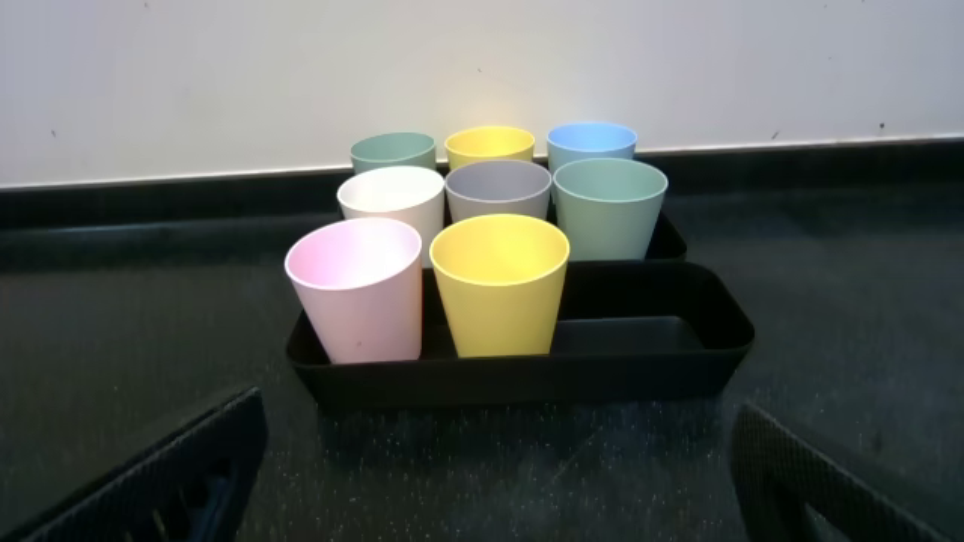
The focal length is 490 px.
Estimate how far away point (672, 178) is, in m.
0.502
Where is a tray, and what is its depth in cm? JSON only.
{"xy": [661, 325], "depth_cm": 33.7}
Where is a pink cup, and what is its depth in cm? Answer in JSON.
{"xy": [357, 291], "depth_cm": 25.0}
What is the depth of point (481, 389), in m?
0.279
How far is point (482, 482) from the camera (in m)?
0.249
